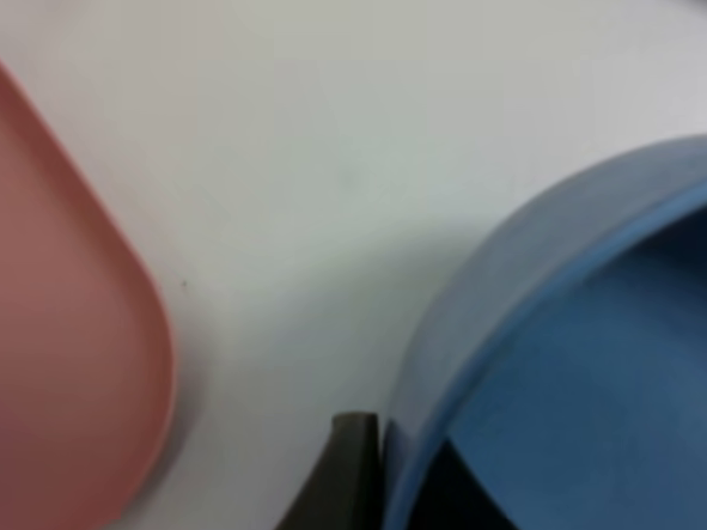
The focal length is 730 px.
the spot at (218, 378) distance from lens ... 16.2 cm
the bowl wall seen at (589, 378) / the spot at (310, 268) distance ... 6.3 cm
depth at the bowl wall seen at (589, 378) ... 14.6 cm
